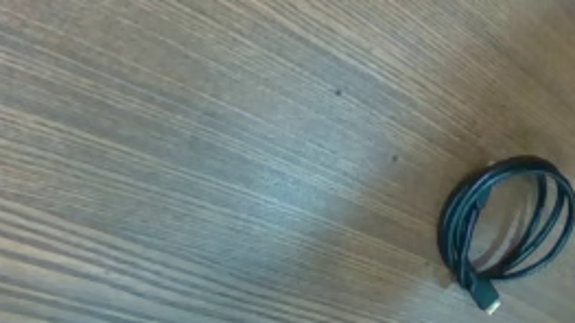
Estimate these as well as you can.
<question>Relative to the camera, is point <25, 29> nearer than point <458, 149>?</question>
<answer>Yes</answer>
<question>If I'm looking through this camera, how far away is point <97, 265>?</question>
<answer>The camera is 12.8 inches from point <97, 265>.</answer>
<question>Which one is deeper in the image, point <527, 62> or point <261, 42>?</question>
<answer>Looks like point <527, 62>.</answer>
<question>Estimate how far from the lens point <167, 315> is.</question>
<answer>Estimated at 13.8 inches.</answer>
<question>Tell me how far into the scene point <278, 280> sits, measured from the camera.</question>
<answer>15.0 inches, roughly.</answer>
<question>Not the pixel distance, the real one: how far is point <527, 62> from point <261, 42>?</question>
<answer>Around 7.5 inches, point to point.</answer>
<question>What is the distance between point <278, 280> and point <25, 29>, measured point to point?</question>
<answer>Approximately 7.0 inches.</answer>
